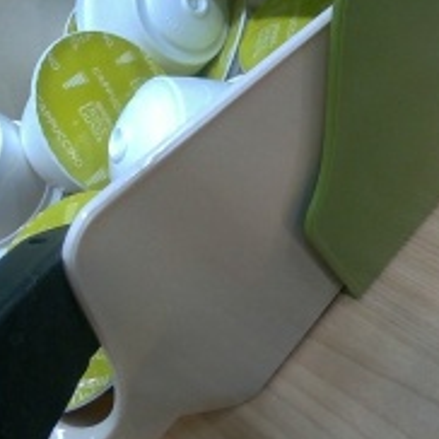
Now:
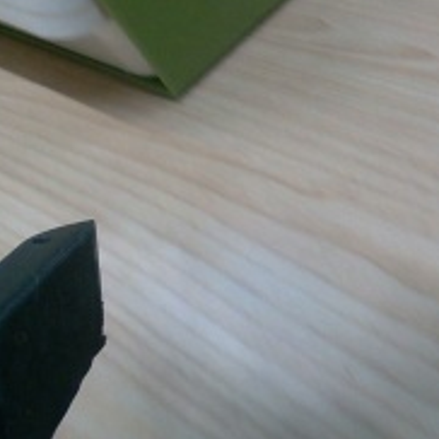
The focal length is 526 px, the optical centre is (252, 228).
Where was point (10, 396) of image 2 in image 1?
on the gripper
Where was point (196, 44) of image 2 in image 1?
[386, 245]
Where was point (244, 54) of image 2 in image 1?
[426, 238]
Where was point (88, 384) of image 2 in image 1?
out of view
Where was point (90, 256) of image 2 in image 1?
on the gripper
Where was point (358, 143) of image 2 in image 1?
out of view
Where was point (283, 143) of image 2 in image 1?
out of view
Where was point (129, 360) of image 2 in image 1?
out of view
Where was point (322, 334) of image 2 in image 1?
out of view
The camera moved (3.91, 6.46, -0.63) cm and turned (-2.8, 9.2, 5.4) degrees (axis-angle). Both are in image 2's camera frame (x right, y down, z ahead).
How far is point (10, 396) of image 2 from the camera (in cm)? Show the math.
Same point in image 1: it moves with the camera, so can't triangulate
Estimated depth: about 6.4 cm
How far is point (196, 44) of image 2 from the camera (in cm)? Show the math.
Same point in image 1: (386, 245)
Lens distortion: small
With the camera's turn undone = (386, 245) rotated by (2.8, -9.2, -5.4) degrees = (299, 211)
Disparity in y = 211 - 44 = 167 px
Pixels from centre = 211 - 228 = -17 px
Depth = (focal length * move down - pixels from centre * move ahead) / disparity = (526 * 6.46 - (-17) * (-0.63)) / 167 = (3397.96 - 10.71) / 167 = 3387.25 / 167 = 20.3 cm
